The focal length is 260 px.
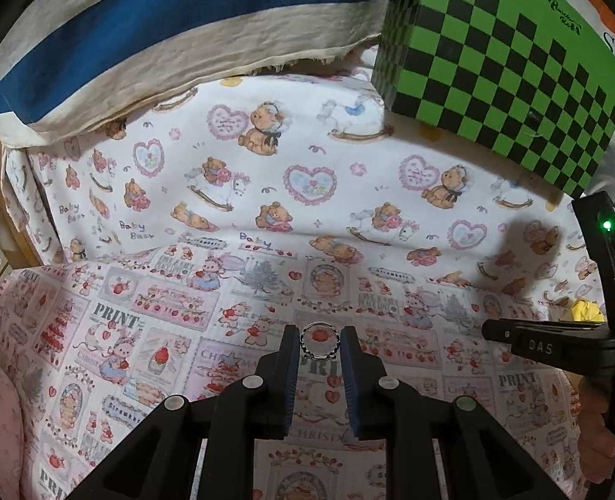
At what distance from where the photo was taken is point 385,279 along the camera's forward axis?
0.217 m

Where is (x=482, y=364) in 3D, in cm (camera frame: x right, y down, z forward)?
(14.5, 9.3, 16.3)

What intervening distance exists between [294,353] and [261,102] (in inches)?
5.69

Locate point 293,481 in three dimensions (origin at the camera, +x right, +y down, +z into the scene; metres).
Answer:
(-0.009, 0.124, 0.098)

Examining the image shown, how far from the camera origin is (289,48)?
0.454 feet

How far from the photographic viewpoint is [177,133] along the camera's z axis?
0.156m

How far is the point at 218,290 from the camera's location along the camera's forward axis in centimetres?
19.1

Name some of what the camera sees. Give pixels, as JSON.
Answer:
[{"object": "beaded ring", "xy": [319, 342]}, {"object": "checkered box", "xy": [507, 70]}]

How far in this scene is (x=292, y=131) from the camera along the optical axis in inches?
6.03

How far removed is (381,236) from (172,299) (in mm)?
171

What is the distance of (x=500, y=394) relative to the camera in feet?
0.465

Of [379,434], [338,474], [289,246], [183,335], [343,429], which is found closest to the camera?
[379,434]

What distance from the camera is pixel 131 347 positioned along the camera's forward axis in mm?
145

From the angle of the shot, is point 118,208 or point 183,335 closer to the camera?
point 183,335

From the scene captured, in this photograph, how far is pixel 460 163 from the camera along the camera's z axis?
0.146 metres

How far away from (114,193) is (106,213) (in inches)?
1.56

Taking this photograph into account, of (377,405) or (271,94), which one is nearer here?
(377,405)

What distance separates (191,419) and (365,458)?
0.357 ft
